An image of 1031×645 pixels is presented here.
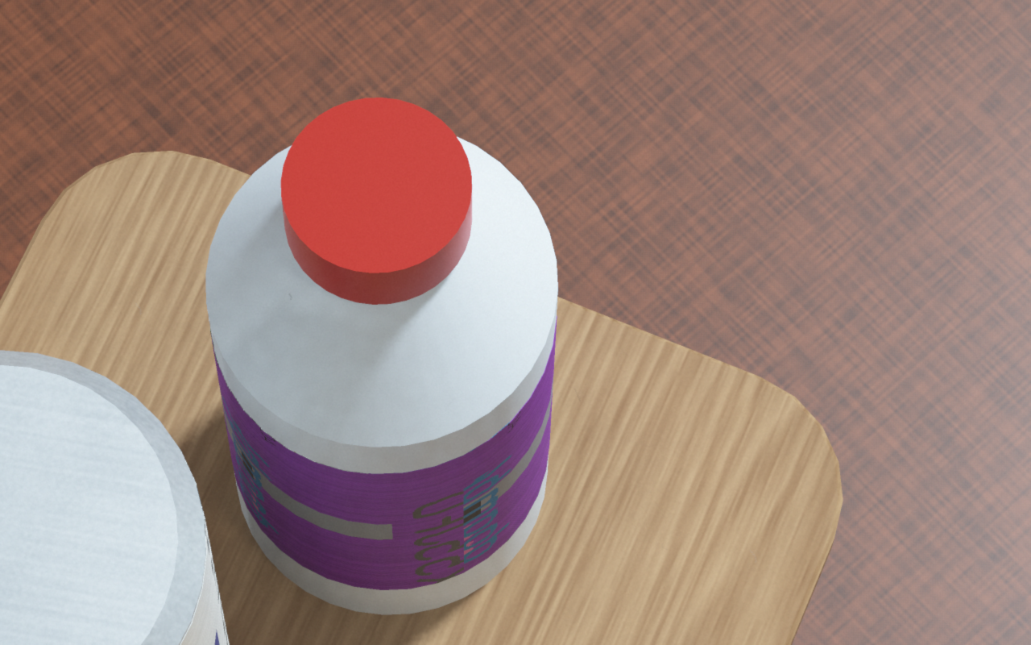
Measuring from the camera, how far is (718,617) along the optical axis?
28.16 inches

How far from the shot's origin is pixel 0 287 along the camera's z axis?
900 millimetres

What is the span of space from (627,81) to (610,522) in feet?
0.726

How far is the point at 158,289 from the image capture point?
0.738 metres

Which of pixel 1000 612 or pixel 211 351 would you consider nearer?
pixel 211 351

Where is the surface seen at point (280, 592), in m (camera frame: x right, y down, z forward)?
(-0.043, 0.050, 0.716)

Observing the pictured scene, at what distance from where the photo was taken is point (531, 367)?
63.6 cm

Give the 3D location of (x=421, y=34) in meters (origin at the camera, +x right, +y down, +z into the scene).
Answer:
(-0.022, -0.069, 0.926)

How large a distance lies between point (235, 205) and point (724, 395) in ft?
0.418

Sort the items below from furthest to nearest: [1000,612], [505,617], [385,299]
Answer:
[1000,612] > [505,617] > [385,299]

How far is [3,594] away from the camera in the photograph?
58.8 cm

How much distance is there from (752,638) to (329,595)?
0.078 metres

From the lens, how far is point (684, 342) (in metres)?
0.897

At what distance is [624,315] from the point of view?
35.41 inches

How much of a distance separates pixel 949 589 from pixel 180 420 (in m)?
0.222

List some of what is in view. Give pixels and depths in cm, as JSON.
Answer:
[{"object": "bottle", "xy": [385, 358], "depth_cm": 62.1}]

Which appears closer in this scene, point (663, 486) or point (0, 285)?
point (663, 486)

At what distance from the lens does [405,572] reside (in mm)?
692
